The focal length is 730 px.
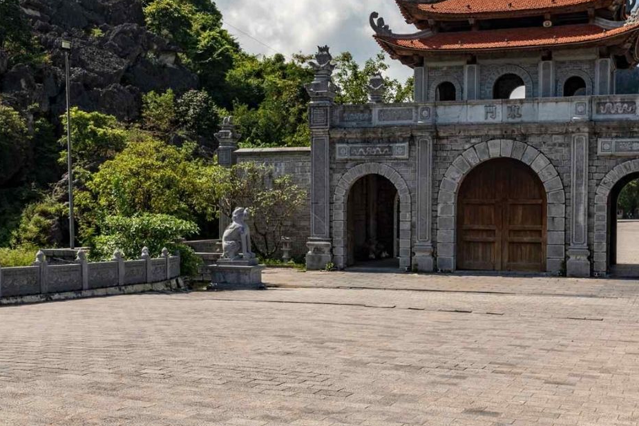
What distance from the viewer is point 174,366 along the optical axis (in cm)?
855

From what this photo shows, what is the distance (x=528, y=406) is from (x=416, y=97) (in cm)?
2049

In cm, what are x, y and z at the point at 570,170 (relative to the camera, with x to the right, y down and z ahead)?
(777, -130, 2227)

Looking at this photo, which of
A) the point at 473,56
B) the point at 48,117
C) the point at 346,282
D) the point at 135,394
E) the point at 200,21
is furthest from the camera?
the point at 200,21

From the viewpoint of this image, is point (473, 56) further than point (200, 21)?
No

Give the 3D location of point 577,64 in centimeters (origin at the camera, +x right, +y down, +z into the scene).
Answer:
(885, -509, 2450)

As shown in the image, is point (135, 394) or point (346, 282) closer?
point (135, 394)

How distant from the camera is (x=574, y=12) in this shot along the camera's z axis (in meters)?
24.5

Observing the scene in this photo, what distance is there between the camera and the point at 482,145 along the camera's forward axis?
2311cm

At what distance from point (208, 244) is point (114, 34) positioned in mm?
31829

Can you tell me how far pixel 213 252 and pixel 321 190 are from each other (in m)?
4.67

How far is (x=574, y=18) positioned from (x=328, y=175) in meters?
10.2

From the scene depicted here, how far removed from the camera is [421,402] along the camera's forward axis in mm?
7036

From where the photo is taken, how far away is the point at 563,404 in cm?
700

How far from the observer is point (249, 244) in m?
20.5

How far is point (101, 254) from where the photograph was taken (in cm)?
2173

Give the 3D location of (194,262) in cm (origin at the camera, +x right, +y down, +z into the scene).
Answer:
(-363, 144, 2155)

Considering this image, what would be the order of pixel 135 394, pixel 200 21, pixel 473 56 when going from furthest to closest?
1. pixel 200 21
2. pixel 473 56
3. pixel 135 394

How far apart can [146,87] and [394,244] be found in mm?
28836

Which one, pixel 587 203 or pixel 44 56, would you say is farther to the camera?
pixel 44 56

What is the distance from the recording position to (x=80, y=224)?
31066 mm

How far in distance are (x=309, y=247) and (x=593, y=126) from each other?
10057mm

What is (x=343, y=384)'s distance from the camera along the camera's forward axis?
7.75 meters
